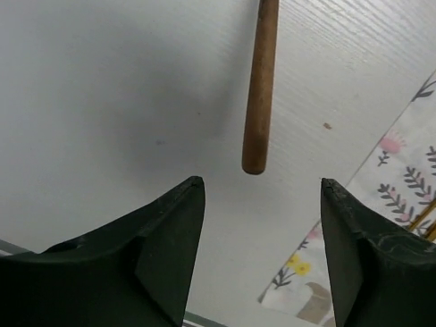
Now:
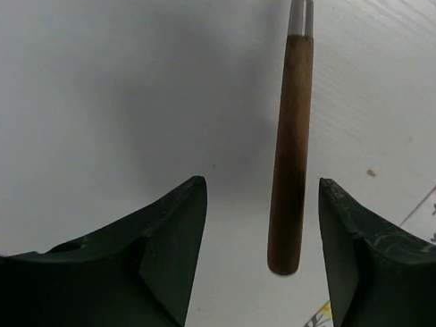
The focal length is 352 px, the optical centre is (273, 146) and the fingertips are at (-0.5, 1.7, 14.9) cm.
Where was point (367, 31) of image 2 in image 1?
[320, 5]
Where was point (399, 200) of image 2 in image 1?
[351, 152]
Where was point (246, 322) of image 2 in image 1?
[219, 276]
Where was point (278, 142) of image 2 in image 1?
[252, 70]
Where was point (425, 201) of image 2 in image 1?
[372, 153]
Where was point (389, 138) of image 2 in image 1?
[340, 94]
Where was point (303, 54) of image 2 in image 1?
[271, 7]
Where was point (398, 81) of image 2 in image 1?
[344, 46]
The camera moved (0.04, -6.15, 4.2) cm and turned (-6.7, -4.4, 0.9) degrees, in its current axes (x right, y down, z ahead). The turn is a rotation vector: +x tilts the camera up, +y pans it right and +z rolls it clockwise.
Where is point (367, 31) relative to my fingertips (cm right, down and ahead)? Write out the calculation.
Same point in image 1: (320, 5)
Lens distortion: small
Corrected for the turn = (320, 5) rotated by (6.7, 4.4, -0.9) degrees = (349, -49)
Parallax in y = -49 - 31 = -80 px
Pixels from centre = -49 - 146 = -195 px
Depth = (focal length · move down - pixels from centre · move ahead) / parallax = (352 · (-6.15) - (-195) · 4.2) / (-80) = (-2164.8 - (-819)) / (-80) = -1345.8 / (-80) = 16.8 cm
Right of the camera = (x - centre x) · depth / focal length = (367 - 273) · 16.8 / 352 = 4.5 cm
Down from the camera = (y - centre y) · depth / focal length = (31 - 146) · 16.8 / 352 = -5.5 cm
Offset = (right, down, depth) - fingertips = (4.5, -5.5, 16.8) - (-0.5, 1.7, 14.9) = (5.0, -7.2, 1.9) cm
Would closing now pinch that exact spot? no
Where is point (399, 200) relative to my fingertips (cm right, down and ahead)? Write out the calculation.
Same point in image 1: (351, 152)
Lens distortion: small
Corrected for the turn = (351, 152) rotated by (6.7, 4.4, -0.9) degrees = (380, 109)
Parallax in y = 109 - 200 = -91 px
Pixels from centre = 109 - 146 = -37 px
Depth = (focal length · move down - pixels from centre · move ahead) / parallax = (352 · (-6.15) - (-37) · 4.2) / (-91) = (-2164.8 - (-155.4)) / (-91) = -2009.4 / (-91) = 22.1 cm
Right of the camera = (x - centre x) · depth / focal length = (399 - 273) · 22.1 / 352 = 7.9 cm
Down from the camera = (y - centre y) · depth / focal length = (200 - 146) · 22.1 / 352 = 3.4 cm
Offset = (right, down, depth) - fingertips = (7.9, 3.4, 22.1) - (-0.5, 1.7, 14.9) = (8.4, 1.7, 7.2) cm
Would closing now pinch that exact spot? no
